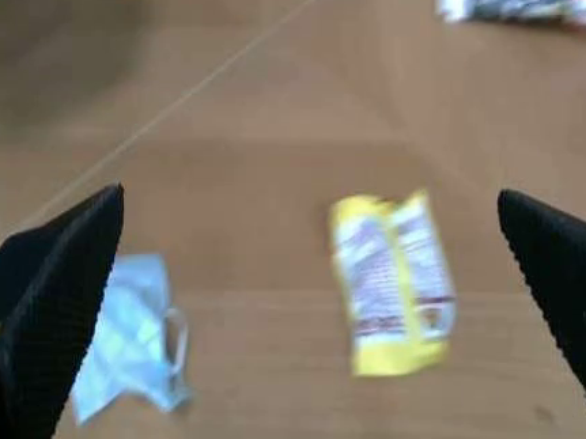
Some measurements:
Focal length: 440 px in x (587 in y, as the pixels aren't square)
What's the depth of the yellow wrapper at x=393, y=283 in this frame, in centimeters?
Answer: Around 37 cm
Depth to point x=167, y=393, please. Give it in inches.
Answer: Around 13 in
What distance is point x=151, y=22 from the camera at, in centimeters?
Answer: Around 54 cm
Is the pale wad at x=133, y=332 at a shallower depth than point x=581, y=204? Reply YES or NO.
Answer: YES
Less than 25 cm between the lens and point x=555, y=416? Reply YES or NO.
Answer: NO
